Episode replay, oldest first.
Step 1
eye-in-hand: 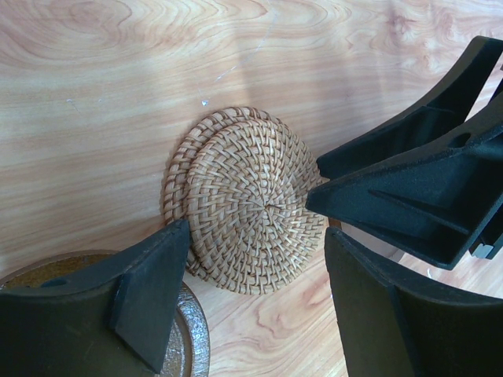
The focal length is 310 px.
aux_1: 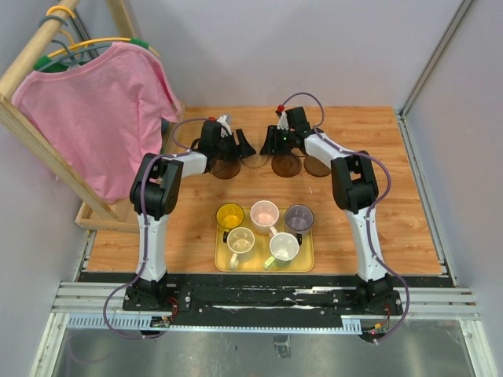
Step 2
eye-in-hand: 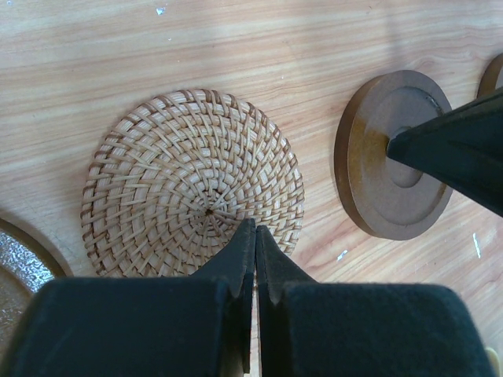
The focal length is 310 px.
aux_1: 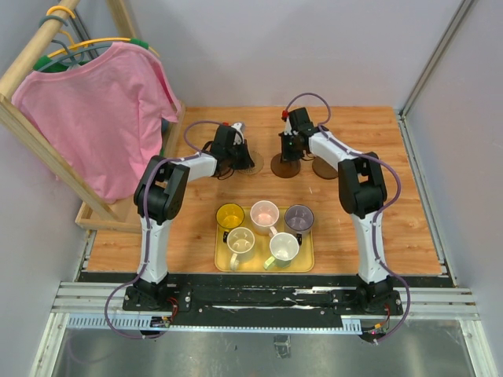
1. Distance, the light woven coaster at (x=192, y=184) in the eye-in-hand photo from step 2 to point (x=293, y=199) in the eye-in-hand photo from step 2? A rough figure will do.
0.06 metres
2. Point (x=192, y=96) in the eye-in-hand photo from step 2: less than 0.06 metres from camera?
no
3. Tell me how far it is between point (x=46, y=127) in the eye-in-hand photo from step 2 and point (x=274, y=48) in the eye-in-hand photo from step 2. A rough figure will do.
0.11 metres
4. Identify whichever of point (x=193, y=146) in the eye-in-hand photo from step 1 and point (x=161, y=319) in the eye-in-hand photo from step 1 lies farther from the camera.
point (x=193, y=146) in the eye-in-hand photo from step 1
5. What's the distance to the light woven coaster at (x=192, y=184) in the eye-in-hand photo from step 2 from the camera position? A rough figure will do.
0.14 metres
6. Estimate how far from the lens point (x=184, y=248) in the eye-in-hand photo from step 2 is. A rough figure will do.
0.14 metres
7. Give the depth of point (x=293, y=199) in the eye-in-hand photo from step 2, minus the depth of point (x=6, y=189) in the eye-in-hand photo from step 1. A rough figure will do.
0.05 metres
